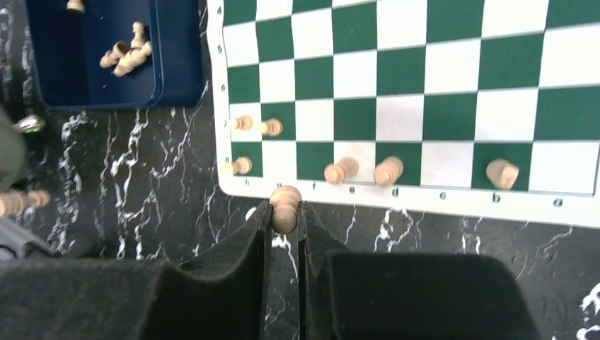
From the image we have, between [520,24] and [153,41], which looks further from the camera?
[153,41]

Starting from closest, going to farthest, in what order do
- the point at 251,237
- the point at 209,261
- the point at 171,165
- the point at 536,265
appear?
1. the point at 209,261
2. the point at 251,237
3. the point at 536,265
4. the point at 171,165

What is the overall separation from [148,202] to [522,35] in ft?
1.346

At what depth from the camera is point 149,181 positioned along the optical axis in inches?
14.91

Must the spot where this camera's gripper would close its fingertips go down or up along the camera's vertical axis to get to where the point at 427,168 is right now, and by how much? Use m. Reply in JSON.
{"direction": "up", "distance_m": 0.022}

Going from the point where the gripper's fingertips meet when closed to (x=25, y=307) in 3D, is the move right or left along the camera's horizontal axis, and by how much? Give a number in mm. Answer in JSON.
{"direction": "left", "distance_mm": 19}

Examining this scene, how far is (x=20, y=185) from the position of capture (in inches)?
19.85

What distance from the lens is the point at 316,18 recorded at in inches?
10.33

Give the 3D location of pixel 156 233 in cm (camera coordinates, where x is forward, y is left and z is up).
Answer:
(39.1, 18.5, -7.7)

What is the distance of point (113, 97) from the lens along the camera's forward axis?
377 millimetres

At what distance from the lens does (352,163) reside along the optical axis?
26.7cm

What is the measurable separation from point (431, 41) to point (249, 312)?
0.234m

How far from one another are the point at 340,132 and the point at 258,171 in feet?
0.309

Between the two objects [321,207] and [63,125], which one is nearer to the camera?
[321,207]

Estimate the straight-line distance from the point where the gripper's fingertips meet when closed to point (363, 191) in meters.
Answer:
0.138

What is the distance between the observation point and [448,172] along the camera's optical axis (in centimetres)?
24.2

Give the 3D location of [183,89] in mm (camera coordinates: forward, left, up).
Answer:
(300, 115, 82)

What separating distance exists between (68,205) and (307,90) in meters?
0.418

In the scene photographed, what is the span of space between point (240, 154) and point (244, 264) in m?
0.251

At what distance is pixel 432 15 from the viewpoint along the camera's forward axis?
227mm

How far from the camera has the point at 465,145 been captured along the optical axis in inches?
9.20

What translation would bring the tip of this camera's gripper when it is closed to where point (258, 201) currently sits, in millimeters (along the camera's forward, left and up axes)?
(169, 36, -12)

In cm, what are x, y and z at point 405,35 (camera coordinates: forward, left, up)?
(23.7, -8.1, 10.7)

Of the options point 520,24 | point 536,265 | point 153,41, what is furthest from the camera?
point 153,41

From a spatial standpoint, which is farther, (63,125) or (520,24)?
(63,125)

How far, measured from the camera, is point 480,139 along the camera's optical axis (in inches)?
9.01
